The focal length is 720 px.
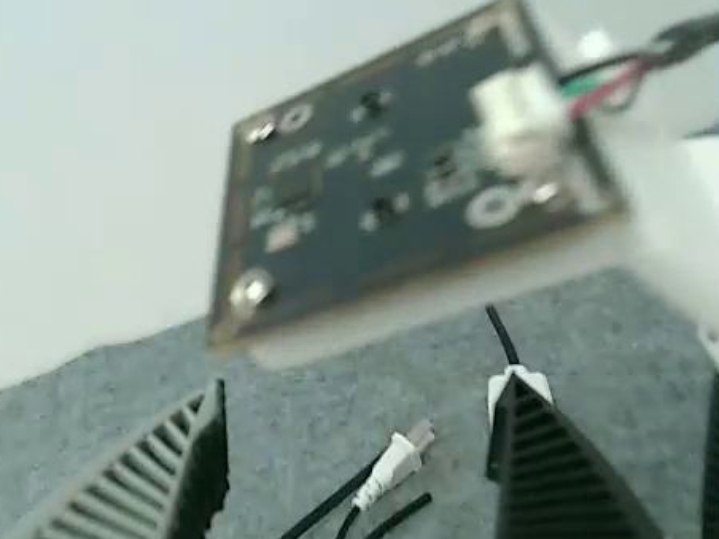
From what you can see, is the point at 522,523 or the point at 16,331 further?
the point at 16,331

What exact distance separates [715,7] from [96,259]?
448mm

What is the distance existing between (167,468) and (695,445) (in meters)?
0.300

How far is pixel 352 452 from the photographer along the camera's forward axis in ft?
1.225

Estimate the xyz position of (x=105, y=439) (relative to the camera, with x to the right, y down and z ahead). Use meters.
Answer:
(-0.152, 0.102, 0.420)

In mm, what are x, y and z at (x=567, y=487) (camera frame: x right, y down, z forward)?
(28, 29, 99)

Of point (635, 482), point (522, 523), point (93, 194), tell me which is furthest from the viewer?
point (93, 194)

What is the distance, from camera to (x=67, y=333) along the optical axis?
482mm

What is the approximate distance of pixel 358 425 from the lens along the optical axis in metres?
0.387

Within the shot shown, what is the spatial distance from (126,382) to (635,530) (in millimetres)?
417

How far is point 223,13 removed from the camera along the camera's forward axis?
16.15 inches

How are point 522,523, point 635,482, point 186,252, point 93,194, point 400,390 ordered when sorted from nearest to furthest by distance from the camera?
point 522,523 → point 635,482 → point 400,390 → point 93,194 → point 186,252

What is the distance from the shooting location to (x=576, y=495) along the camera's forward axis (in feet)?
0.317

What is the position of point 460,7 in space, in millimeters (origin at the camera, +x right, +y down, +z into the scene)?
(62, -162, 452)

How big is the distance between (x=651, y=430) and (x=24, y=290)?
0.378 metres

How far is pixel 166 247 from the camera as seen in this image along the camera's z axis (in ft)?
1.550

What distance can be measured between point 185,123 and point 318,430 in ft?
0.663

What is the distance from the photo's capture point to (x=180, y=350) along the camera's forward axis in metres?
0.476

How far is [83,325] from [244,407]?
146 millimetres

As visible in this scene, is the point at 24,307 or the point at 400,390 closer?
the point at 400,390

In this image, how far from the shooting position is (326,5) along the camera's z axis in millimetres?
426

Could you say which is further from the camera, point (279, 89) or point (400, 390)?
point (279, 89)

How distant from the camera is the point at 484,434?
364mm
